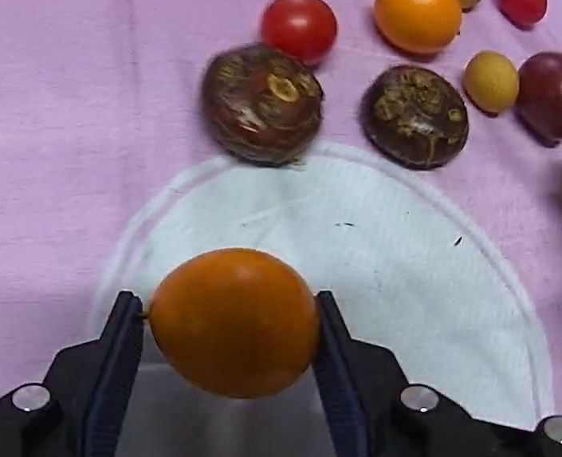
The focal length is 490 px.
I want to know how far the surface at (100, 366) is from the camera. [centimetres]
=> 8.5 centimetres
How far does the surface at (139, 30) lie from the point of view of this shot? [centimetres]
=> 17.8 centimetres
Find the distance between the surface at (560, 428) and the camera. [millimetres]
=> 71 millimetres
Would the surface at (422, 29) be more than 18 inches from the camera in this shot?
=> nope
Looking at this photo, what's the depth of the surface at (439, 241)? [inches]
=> 6.7 inches
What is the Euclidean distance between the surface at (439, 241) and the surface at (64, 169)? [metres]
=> 0.131 metres
